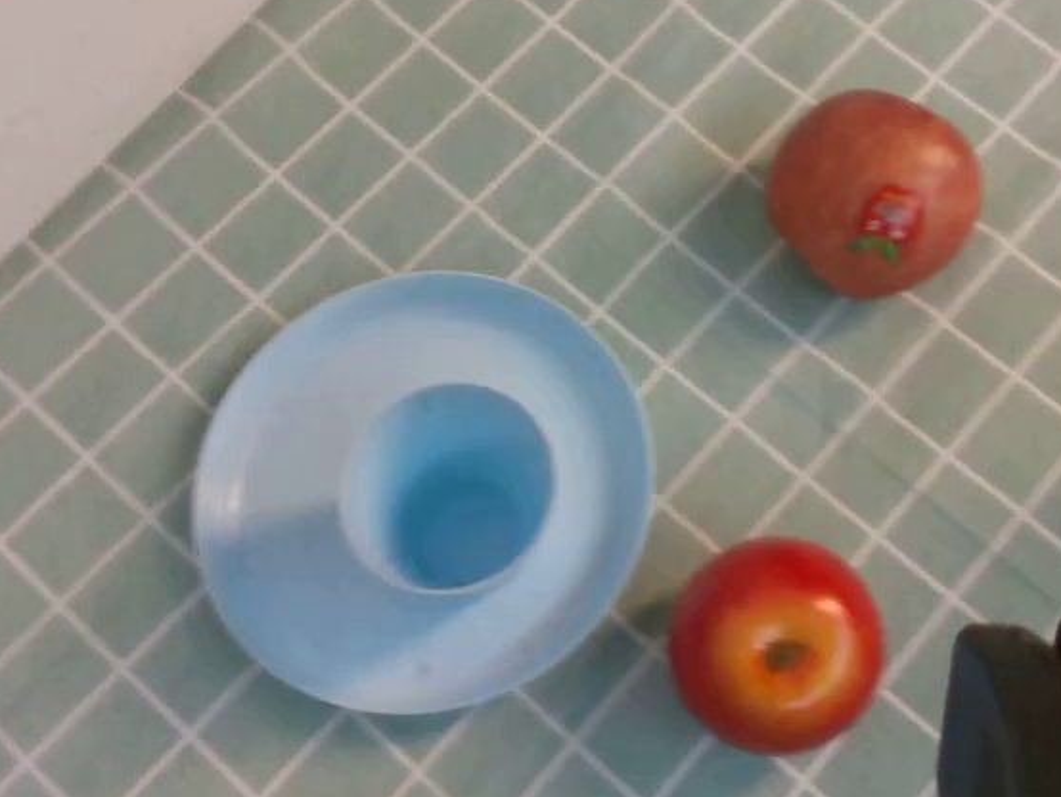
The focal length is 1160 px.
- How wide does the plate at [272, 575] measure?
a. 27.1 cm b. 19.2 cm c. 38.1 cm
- b
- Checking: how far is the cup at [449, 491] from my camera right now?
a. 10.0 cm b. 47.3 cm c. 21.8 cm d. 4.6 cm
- b
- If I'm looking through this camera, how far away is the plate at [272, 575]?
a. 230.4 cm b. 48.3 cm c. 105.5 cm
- b
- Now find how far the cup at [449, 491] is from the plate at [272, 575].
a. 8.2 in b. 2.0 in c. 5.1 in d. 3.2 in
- d
